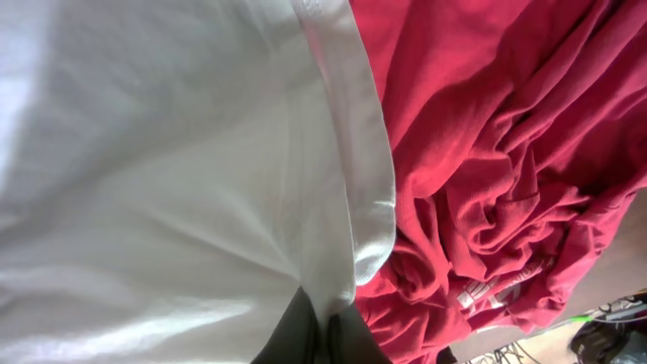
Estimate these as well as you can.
Operator: Which one's further back, pixel (402, 240) or pixel (106, 110)? Answer in JSON.
Robot: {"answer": "pixel (402, 240)"}
Operator: In this photo, does the cloth seen at (152, 152) lie less than 300 mm from the point the shot was taken from? Answer in JSON.
Robot: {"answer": true}
Operator: Work out how far pixel (399, 333) is from the camera's viewpoint. In millimetres, please. Answer in JSON.
Robot: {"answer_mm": 261}
Operator: the depth at pixel (151, 317) in millimetres? Answer in JSON.
Robot: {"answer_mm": 192}
Operator: I'd like to know the distance between the cloth seen at (152, 152) and pixel (151, 317). In millimetres, please. Answer in JSON.
Robot: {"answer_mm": 98}
Operator: Can you estimate how far pixel (402, 240) is from pixel (399, 333) in millimetres? Answer in JSON.
Robot: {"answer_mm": 92}
Operator: From the camera, how far is pixel (25, 236) in millimetres? Answer in JSON.
Robot: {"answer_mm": 174}
